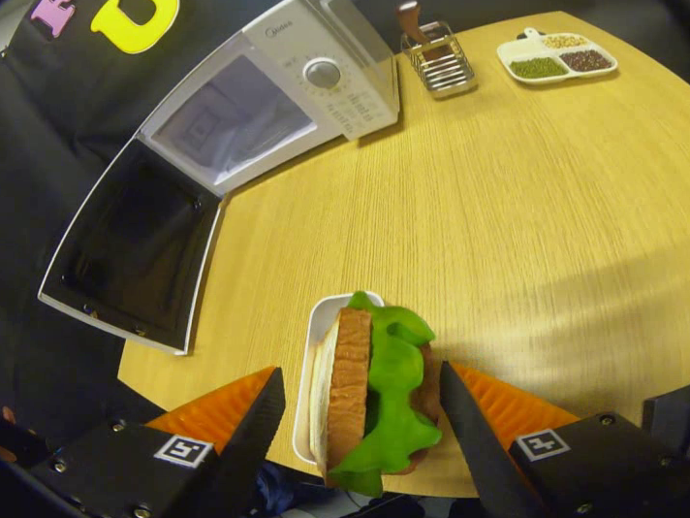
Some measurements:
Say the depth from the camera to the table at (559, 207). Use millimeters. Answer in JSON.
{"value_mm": 212}

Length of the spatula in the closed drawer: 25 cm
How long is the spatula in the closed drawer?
The spatula in the closed drawer is 25 cm long.

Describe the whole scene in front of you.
A light wooden table holds a white microwave with its door open, a small wire basket and a divided white dish with green, yellow and dark red contents. Close to you, a white tray with bread-like slices and a bright green lettuce-like piece sits between two orange-padded gripper fingers. The surroundings are mostly black, with colorful letter shapes at the top left.

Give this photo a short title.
Gripper over a toy sandwich

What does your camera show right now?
A two-fingered gripper is positioned around a toy-like sandwich in a white tray on a wooden table, with an open microwave nearby.

